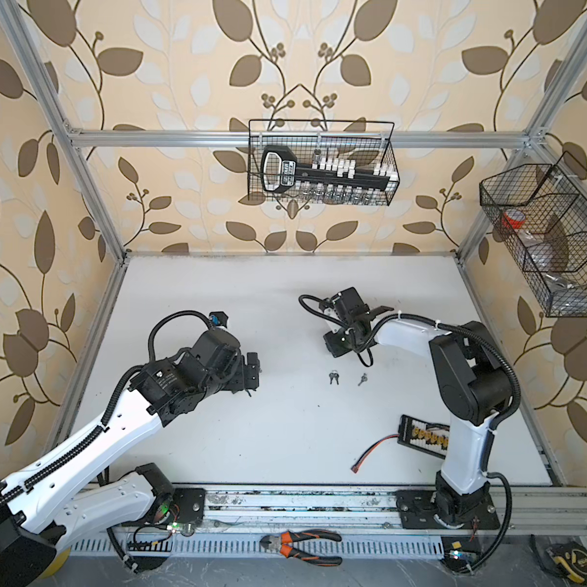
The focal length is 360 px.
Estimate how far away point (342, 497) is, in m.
0.772
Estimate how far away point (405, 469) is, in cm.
80.9
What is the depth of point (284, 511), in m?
0.758
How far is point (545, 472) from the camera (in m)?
0.800
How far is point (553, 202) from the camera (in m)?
0.827
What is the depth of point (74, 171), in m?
0.994
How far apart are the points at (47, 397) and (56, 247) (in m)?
0.377
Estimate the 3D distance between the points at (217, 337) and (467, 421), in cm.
40.0
